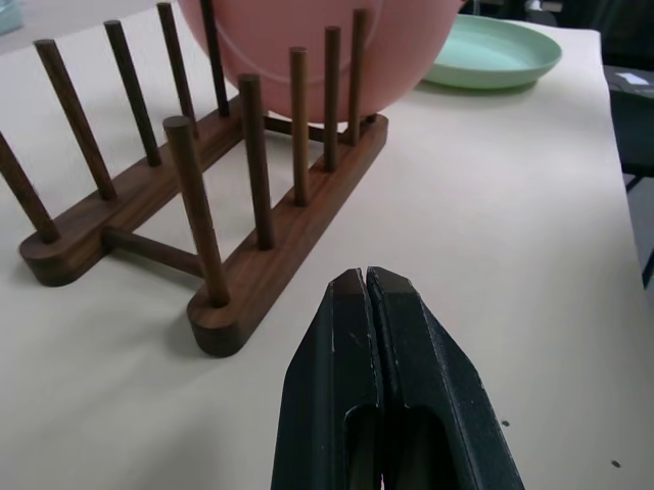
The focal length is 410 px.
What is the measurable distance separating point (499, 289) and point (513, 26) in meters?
0.42

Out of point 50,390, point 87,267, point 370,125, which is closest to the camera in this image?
point 50,390

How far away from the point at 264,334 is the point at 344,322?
10.9 cm

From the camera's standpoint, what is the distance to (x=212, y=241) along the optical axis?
0.466ft

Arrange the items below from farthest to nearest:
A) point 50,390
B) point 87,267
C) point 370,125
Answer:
1. point 370,125
2. point 87,267
3. point 50,390

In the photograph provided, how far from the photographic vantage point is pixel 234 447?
0.14 m

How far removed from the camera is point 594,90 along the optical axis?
0.39m

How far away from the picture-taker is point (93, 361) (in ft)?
0.53

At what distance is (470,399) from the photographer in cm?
6.2

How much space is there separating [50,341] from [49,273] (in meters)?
0.04

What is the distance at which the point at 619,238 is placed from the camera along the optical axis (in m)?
0.23

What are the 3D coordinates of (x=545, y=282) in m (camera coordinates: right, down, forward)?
(0.108, 0.018, 0.200)

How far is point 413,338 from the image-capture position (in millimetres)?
70

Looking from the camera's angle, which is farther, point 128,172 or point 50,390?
point 128,172

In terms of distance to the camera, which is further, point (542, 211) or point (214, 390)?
point (542, 211)

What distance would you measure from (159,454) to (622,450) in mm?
161

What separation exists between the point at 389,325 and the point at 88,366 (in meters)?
0.14

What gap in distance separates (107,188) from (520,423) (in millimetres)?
220

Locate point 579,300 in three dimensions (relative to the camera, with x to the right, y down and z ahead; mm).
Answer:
(121, 26, 191)

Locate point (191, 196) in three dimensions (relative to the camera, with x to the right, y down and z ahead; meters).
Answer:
(-0.043, -0.016, 0.128)

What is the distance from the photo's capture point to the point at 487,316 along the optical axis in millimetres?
183

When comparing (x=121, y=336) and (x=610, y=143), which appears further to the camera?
(x=610, y=143)

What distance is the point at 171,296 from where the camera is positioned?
0.19 meters
